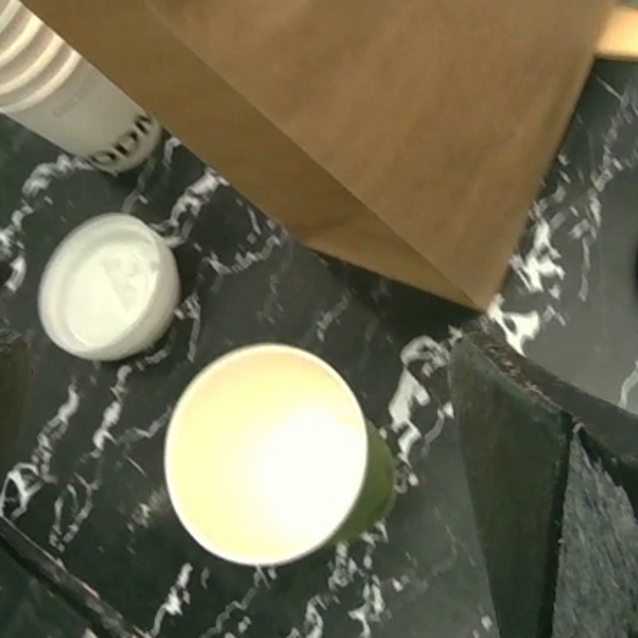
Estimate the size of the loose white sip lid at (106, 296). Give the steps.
Actual size ≈ 9.2 cm
Opposite edges: (77, 355), (143, 223)
Size in pixels = √((143 − 77)² + (355 − 223)²) = 148 px
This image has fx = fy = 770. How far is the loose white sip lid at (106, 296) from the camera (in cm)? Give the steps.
Distance from the camera = focal length × actual size ÷ size in pixels = 770 × 9.2 ÷ 148 = 47.9 cm
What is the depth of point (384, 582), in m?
0.38
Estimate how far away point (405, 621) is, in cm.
36.9
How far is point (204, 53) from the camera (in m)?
0.17
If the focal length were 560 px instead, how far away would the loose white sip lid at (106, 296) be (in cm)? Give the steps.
Distance from the camera = focal length × actual size ÷ size in pixels = 560 × 9.2 ÷ 148 = 34.8 cm
